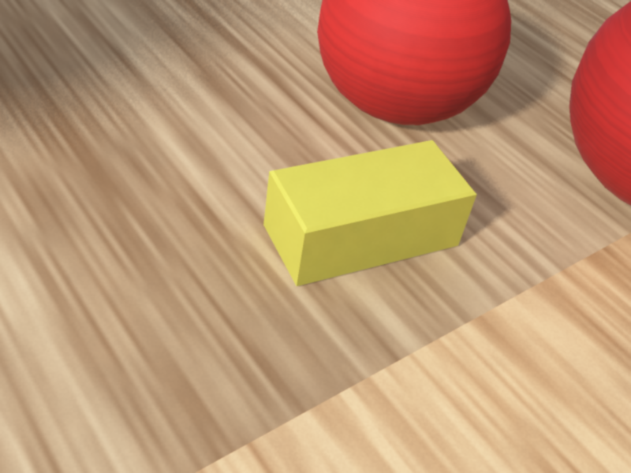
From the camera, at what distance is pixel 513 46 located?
0.333 metres

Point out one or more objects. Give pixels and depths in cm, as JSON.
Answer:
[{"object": "block", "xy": [365, 210], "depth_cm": 21.4}]

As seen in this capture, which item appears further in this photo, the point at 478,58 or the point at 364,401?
the point at 478,58

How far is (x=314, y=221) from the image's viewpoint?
0.208 meters

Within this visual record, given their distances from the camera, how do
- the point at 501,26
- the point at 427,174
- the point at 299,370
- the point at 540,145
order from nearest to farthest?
the point at 299,370
the point at 427,174
the point at 501,26
the point at 540,145

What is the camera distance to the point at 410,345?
0.212 metres

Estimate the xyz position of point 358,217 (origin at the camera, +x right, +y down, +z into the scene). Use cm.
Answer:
(1.2, -0.5, 21.2)

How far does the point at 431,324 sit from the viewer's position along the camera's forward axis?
0.218 metres

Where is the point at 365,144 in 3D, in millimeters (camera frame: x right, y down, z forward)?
(18, -32, 272)

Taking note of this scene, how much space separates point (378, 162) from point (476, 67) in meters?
0.050

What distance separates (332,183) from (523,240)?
69 mm

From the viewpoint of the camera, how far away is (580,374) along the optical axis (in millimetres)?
210

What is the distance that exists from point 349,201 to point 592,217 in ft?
0.309

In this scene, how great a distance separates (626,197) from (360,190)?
0.089 m

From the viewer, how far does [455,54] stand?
243 mm

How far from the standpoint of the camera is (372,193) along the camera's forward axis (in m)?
0.219

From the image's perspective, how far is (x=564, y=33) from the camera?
1.136 feet

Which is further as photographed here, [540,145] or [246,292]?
[540,145]
